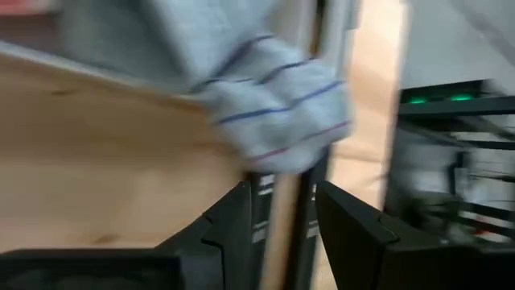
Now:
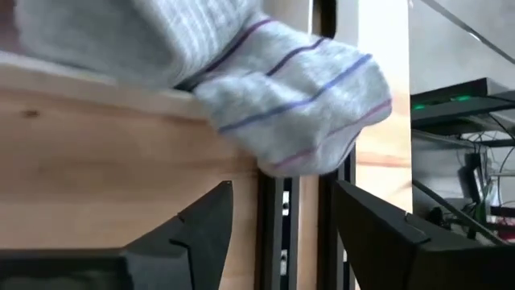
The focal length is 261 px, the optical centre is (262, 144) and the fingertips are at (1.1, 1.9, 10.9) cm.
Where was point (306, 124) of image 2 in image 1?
[282, 128]
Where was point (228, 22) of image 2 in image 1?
[229, 41]
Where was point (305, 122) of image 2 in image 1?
[282, 126]
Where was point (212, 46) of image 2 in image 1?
[214, 60]
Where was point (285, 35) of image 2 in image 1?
[277, 51]
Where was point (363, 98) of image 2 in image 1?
[331, 112]
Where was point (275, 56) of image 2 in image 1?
[266, 69]
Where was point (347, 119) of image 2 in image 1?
[316, 128]
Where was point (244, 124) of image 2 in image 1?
[234, 121]
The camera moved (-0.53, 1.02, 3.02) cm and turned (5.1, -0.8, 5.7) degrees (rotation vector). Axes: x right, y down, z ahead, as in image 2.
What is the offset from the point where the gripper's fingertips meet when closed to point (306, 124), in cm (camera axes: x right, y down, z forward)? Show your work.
Match in image 1: (282, 128)
Lens distortion: small
With the camera's turn undone = (282, 128) rotated by (-5.1, 0.8, -5.7) degrees = (285, 149)
Parallax in y = 149 - 124 = 25 px
Pixels from centre = 149 - 144 = 5 px
Depth = (focal length * move down - pixels from centre * move ahead) / parallax = (261 * 1.02 - 5 * 3.02) / 25 = (266.22 - 15.1) / 25 = 251.12 / 25 = 10.0 cm
Right of the camera = (x - centre x) * depth / focal length = (306 - 262) * 10.0 / 261 = 1.7 cm
Down from the camera = (y - centre y) * depth / focal length = (124 - 144) * 10.0 / 261 = -0.8 cm
Offset = (right, down, depth) - fingertips = (1.7, -0.8, 10.0) - (1.1, 1.9, 10.9) = (0.6, -2.7, -0.9) cm
Between the fingers? no
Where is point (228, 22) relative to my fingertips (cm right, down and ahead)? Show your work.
Match in image 1: (229, 41)
Lens distortion: small
With the camera's turn undone = (229, 41) rotated by (-5.1, 0.8, -5.7) degrees = (225, 71)
Parallax in y = 71 - 22 = 49 px
Pixels from centre = 71 - 144 = -73 px
Depth = (focal length * move down - pixels from centre * move ahead) / parallax = (261 * 1.02 - (-73) * 3.02) / 49 = (266.22 - (-220.46)) / 49 = 486.68 / 49 = 9.9 cm
Right of the camera = (x - centre x) * depth / focal length = (228 - 262) * 9.9 / 261 = -1.3 cm
Down from the camera = (y - centre y) * depth / focal length = (22 - 144) * 9.9 / 261 = -4.6 cm
Offset = (right, down, depth) - fingertips = (-1.3, -4.6, 9.9) - (1.1, 1.9, 10.9) = (-2.4, -6.5, -1.0) cm
Between the fingers? no
